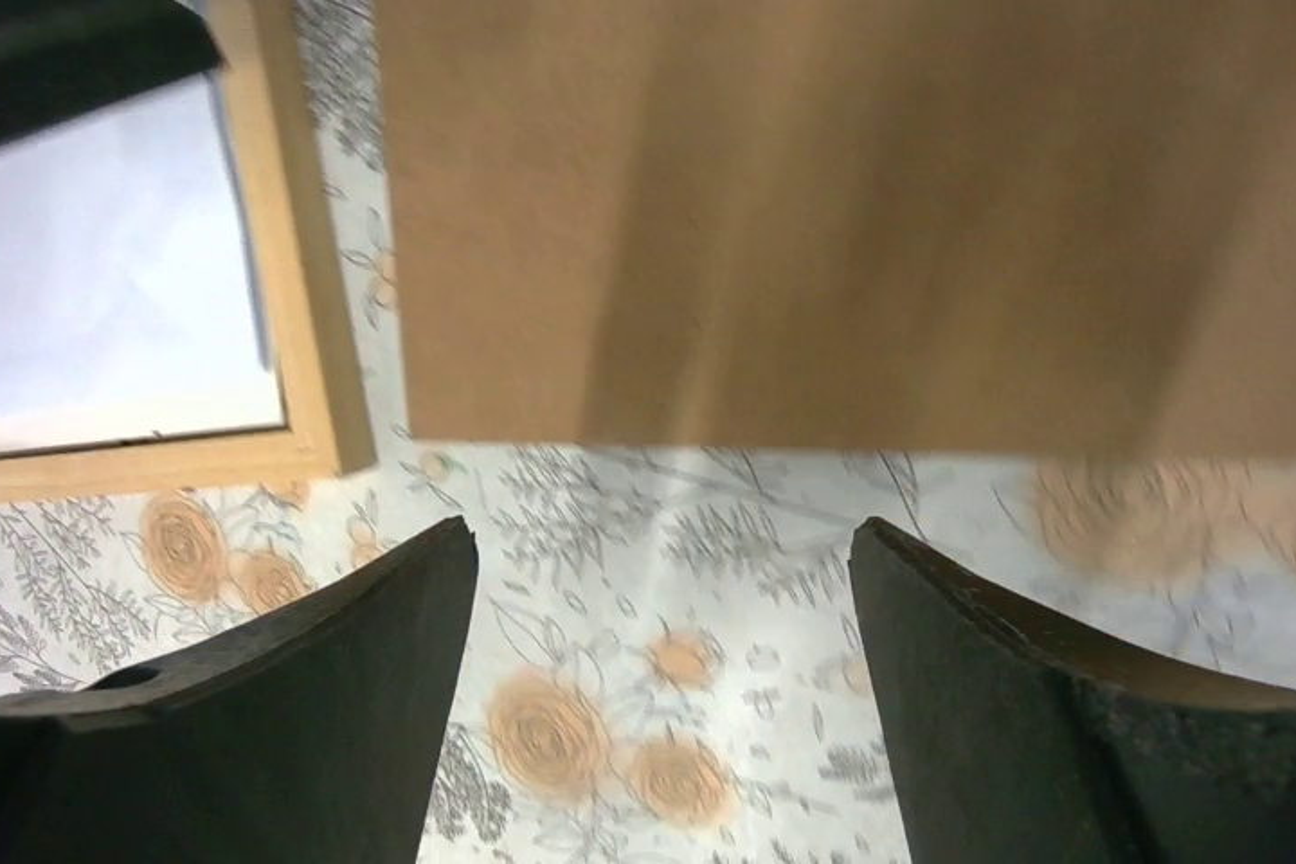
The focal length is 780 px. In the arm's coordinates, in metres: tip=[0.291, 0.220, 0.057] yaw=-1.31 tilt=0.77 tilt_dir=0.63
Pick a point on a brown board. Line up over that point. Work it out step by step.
Brown board: pixel (902, 218)
Where the gripper would land: (732, 478)
Offset right in the image ≈ 0.039 m
Offset up in the image ≈ 0.062 m
Image right, in the arm's axes = (cos(yaw), sin(yaw)) = (cos(-1.31), sin(-1.31)) = (0.258, -0.966)
Image up, in the arm's axes = (-sin(yaw), cos(yaw)) = (0.966, 0.258)
Move = offset right * image right + offset up * image up = 0.039 * (0.258, -0.966) + 0.062 * (0.966, 0.258) = (0.070, -0.022) m
Goal = tip + move = (0.291, 0.220) + (0.070, -0.022) = (0.361, 0.198) m
Length of the move = sqrt(0.070^2 + (-0.022)^2) = 0.073 m
Already lined up (within 0.02 m)? 0.073 >= 0.02, so no
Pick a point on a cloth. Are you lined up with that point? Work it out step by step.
Cloth: pixel (670, 683)
Where the gripper would land: (732, 478)
Offset right in the image ≈ -0.018 m
Offset up in the image ≈ -0.059 m
Image right, in the arm's axes = (cos(yaw), sin(yaw)) = (cos(-1.31), sin(-1.31)) = (0.258, -0.966)
Image up, in the arm's axes = (-sin(yaw), cos(yaw)) = (0.966, 0.258)
Move = offset right * image right + offset up * image up = -0.018 * (0.258, -0.966) + (-0.059) * (0.966, 0.258) = (-0.062, 0.002) m
Goal = tip + move = (0.291, 0.220) + (-0.062, 0.002) = (0.229, 0.222) m
Length of the move = sqrt((-0.062)^2 + 0.002^2) = 0.062 m
Lined up (within 0.02 m)? 0.062 >= 0.02, so no
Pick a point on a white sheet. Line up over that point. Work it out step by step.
White sheet: pixel (74, 269)
Where the gripper would land: (732, 478)
Offset right in the image ≈ -0.222 m
Offset up in the image ≈ 0.058 m
Image right, in the arm's axes = (cos(yaw), sin(yaw)) = (cos(-1.31), sin(-1.31)) = (0.258, -0.966)
Image up, in the arm's axes = (-sin(yaw), cos(yaw)) = (0.966, 0.258)
Move = offset right * image right + offset up * image up = -0.222 * (0.258, -0.966) + 0.058 * (0.966, 0.258) = (-0.001, 0.229) m
Goal = tip + move = (0.291, 0.220) + (-0.001, 0.229) = (0.290, 0.449) m
Length of the move = sqrt((-0.001)^2 + 0.229^2) = 0.229 m
Already lined up (within 0.02 m)? 0.229 >= 0.02, so no
